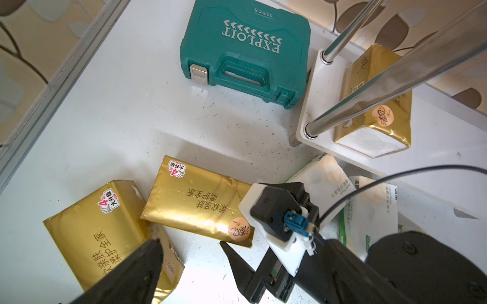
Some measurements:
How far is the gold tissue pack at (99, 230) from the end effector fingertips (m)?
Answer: Right now, the gold tissue pack at (99, 230) is 0.206 m from the gripper tips.
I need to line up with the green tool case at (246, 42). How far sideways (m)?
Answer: Taken left-right from the claw, the green tool case is located 0.007 m to the right.
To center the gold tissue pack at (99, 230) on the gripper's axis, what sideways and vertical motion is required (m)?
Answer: Aligning the claw with the gold tissue pack at (99, 230) in the end effector's frame takes 0.172 m to the left and 0.082 m down.
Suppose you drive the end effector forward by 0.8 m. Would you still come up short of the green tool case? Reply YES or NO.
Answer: NO.
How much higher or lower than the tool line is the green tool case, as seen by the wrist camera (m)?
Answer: Viewed through the wrist-mounted camera, the green tool case is displaced vertically from the gripper's boresight by 0.116 m up.
